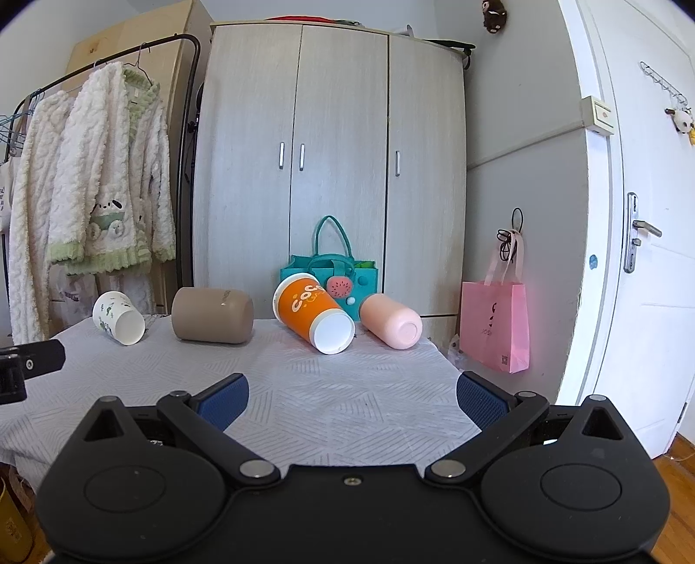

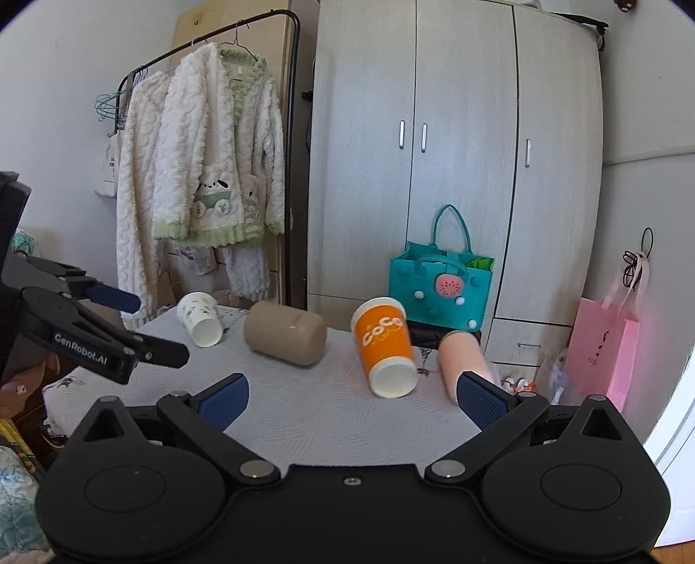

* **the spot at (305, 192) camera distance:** 129.9 centimeters
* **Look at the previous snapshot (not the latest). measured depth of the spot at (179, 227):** 105.8 centimeters
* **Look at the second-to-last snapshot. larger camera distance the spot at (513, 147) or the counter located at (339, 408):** the spot at (513, 147)
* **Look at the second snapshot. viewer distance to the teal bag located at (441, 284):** 87.9 centimeters
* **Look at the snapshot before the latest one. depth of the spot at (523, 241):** 89.8 centimeters
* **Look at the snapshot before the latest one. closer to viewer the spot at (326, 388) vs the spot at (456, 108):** the spot at (326, 388)
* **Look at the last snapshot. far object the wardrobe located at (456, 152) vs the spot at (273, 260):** the spot at (273, 260)
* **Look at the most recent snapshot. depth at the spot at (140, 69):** 90.8 centimeters
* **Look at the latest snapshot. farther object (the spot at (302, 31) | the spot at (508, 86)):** the spot at (302, 31)
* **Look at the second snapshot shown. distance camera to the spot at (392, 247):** 109.5 centimeters
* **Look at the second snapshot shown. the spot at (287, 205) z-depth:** 101.7 centimeters
